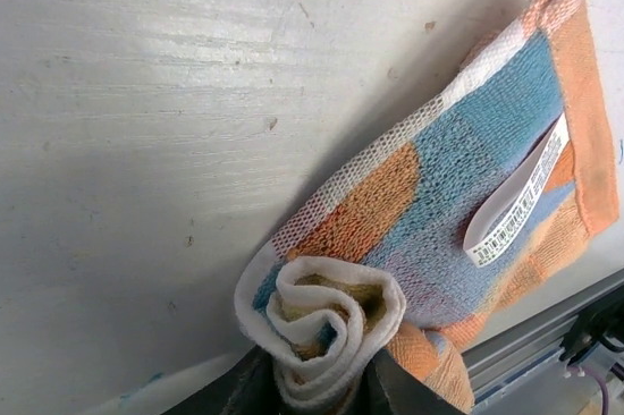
> Where's the patterned towel at (373, 244) relative to the claw, left or right?
right
> How far must the arm move sideways so the gripper is aligned with the barcode label at (522, 191), in inches?
right 2.5
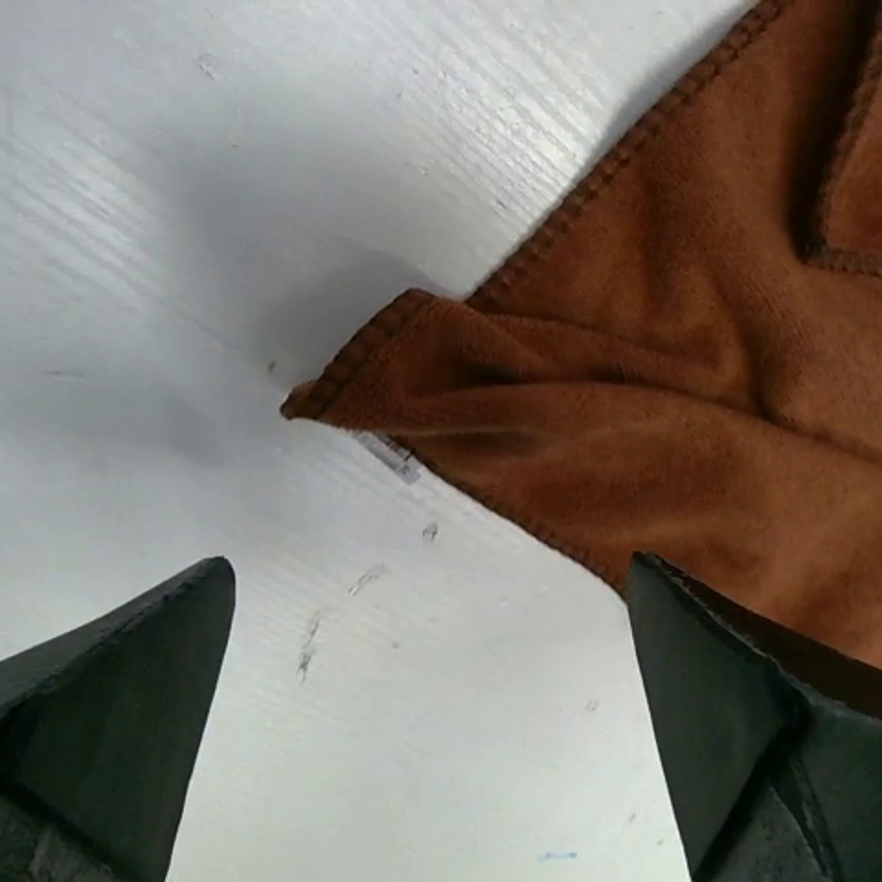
> Where's the rust-brown towel at (756, 366) relative to the claw, left or right?
right
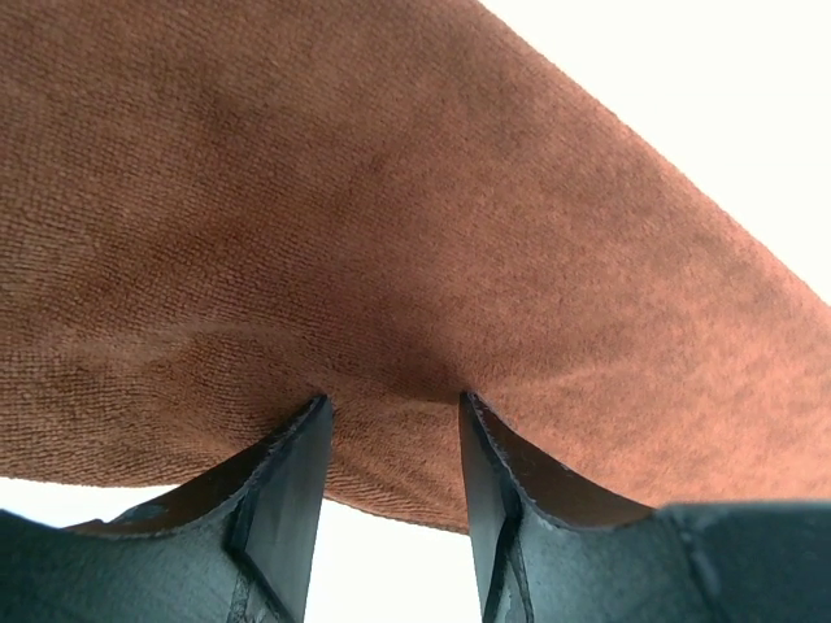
> Where's the rust-brown towel at (275, 201) relative to the claw, left or right?
left
